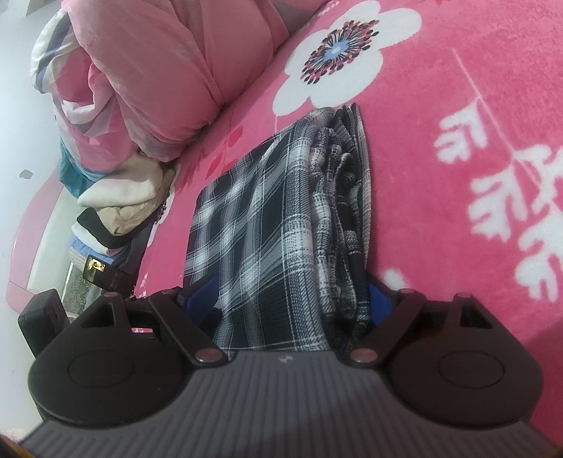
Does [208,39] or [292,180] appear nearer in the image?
[292,180]

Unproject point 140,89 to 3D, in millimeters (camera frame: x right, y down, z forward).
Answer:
(-265, -234, 377)

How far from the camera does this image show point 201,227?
31.4 cm

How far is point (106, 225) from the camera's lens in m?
0.622

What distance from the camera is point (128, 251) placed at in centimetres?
63.0

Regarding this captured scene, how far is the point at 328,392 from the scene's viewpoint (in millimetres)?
46

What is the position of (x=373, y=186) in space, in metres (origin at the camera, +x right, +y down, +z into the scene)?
(0.057, -0.022, 0.170)

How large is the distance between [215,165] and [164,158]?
271 mm

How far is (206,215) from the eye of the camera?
0.317 m

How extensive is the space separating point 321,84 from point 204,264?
259 millimetres

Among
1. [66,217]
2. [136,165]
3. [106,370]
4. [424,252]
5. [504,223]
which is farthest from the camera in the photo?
[66,217]

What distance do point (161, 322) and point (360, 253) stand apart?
0.101m

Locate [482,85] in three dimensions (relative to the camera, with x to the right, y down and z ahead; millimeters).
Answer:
(140, -96, 132)

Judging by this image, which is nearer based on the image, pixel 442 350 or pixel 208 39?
pixel 442 350

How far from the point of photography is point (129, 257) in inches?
24.01

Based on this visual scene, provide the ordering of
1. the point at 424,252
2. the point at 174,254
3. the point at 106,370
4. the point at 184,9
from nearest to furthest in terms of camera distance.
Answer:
1. the point at 106,370
2. the point at 424,252
3. the point at 184,9
4. the point at 174,254

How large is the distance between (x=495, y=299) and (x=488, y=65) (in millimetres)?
170

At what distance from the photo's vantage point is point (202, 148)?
592mm

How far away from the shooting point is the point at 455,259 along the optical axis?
11.3 centimetres

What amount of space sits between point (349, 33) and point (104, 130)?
54.9 cm

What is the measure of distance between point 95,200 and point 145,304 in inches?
30.72

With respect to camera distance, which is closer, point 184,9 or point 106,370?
point 106,370

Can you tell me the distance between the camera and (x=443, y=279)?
0.114 m
